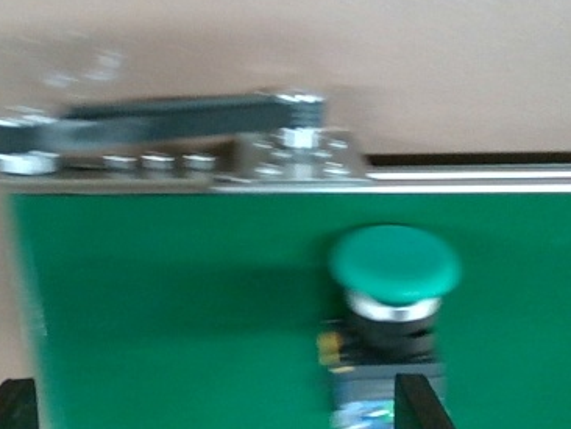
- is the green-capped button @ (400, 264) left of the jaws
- No
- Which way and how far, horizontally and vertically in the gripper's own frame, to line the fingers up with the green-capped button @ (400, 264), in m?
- 0.059 m to the right, 0.023 m up
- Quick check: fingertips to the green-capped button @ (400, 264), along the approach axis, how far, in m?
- 0.047 m
